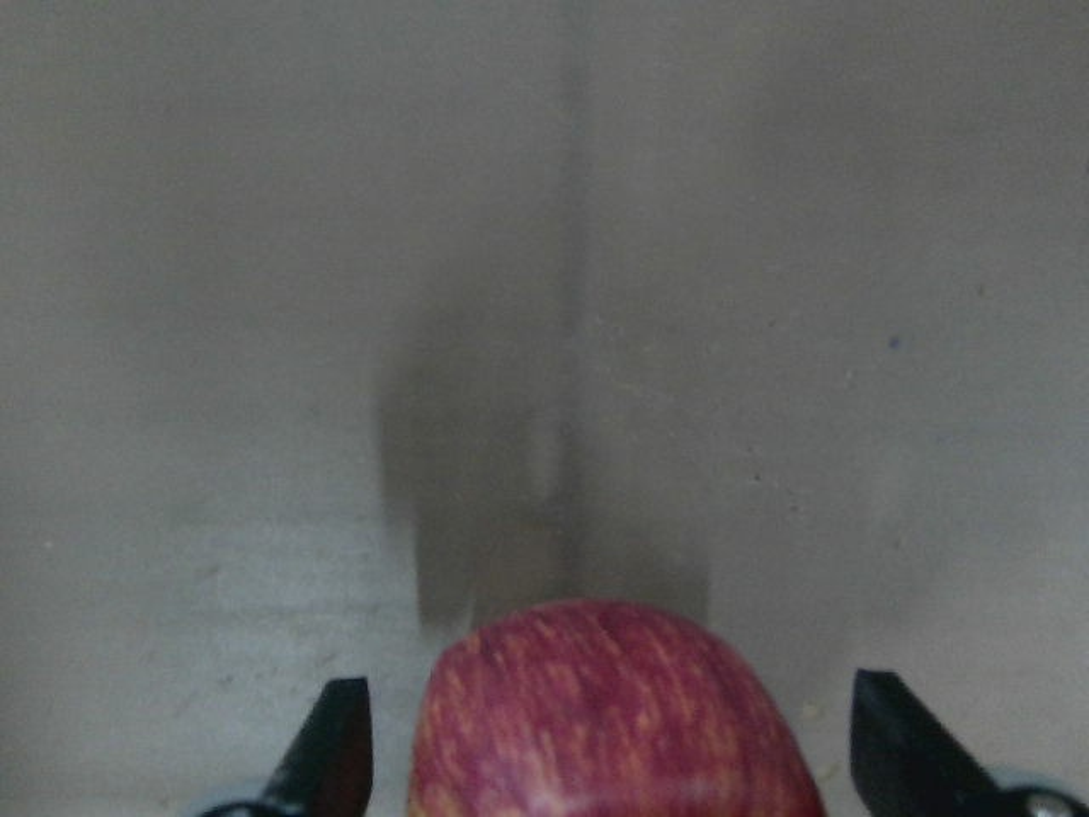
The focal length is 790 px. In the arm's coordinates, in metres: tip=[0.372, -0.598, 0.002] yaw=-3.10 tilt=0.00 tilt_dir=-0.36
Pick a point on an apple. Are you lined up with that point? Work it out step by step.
Apple: pixel (584, 707)
Going straight down, the gripper lands at: (605, 687)
Error right in the image ≈ -0.005 m
Error up in the image ≈ 0.021 m (measured in the arm's xy plane; from this camera angle, the point appears below the landing spot)
Image right, in the arm's axes = (cos(yaw), sin(yaw)) = (cos(-3.10), sin(-3.10)) = (-0.999, -0.042)
Image up, in the arm's axes = (-sin(yaw), cos(yaw)) = (0.042, -0.999)
Move = error right · image right + error up · image up = -0.005 · (-0.999, -0.042) + 0.021 · (0.042, -0.999) = (0.006, -0.021) m
New position = tip + move = (0.372, -0.598) + (0.006, -0.021) = (0.378, -0.619) m
Distance to move = √(0.006² + (-0.021)²) = 0.022 m
Lined up (within 0.02 m)? 0.022 ≥ 0.02, so no
